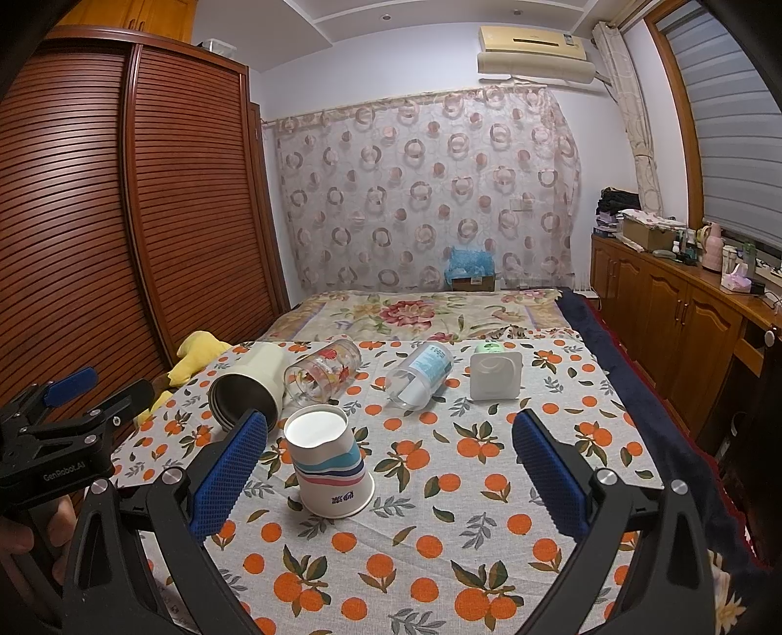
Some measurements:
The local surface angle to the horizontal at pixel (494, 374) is 77°.
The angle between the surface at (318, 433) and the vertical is 86°.
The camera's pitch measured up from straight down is 68°.
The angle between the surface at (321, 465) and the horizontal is 85°.
